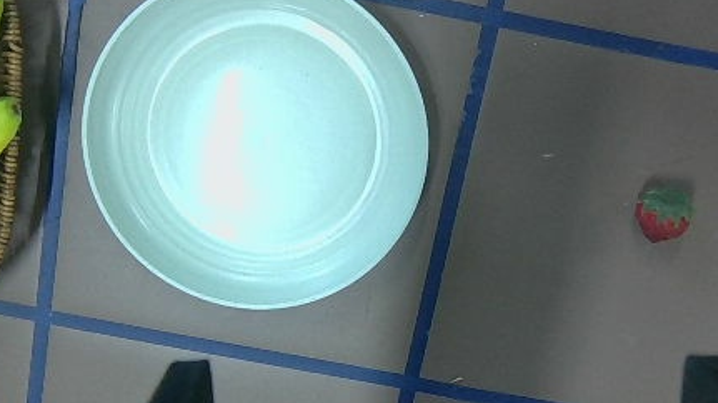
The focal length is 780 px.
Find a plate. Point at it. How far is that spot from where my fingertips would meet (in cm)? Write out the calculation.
Where the fingertips would meet: at (445, 376), depth: about 15.9 cm
Plate: at (255, 130), depth: about 45.9 cm
Forward = object depth - fingertip depth = 45.9 - 15.9 = 30.0 cm
Right of the fingertips: about -9.0 cm
Down from the fingertips: about -7.2 cm
Distance = sqrt(forward^2 + right^2 + down^2) = sqrt(30.0^2 + (-9.0)^2 + (-7.2)^2) = 32.1 cm
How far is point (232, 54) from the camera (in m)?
0.448
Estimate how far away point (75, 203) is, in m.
0.477
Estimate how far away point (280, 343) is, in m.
0.496
